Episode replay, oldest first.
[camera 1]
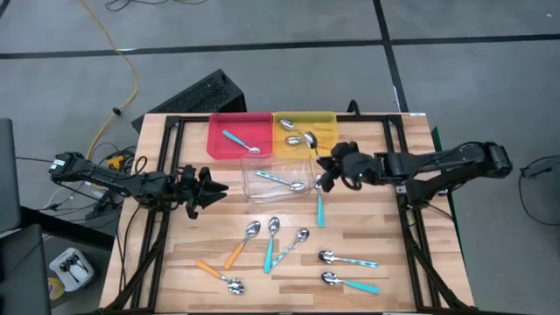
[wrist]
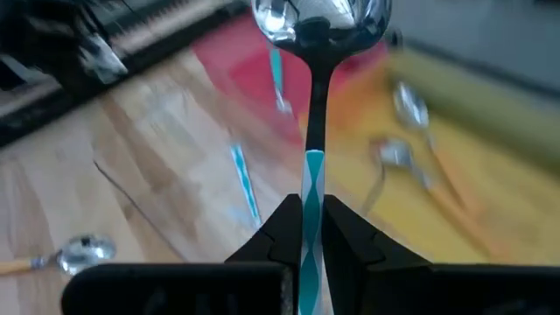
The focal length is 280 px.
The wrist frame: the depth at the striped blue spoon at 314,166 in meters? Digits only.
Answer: 0.101
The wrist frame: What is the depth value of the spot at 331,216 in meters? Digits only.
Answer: 0.086
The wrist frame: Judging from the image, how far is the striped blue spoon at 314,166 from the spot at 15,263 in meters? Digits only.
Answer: 0.428
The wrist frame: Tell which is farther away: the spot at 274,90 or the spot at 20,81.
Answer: spot at 20,81
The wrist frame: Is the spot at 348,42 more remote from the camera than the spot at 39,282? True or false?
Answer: False
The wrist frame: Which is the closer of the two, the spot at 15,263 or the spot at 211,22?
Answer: spot at 15,263
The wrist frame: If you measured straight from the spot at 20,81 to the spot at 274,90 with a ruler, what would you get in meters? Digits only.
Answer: 0.536
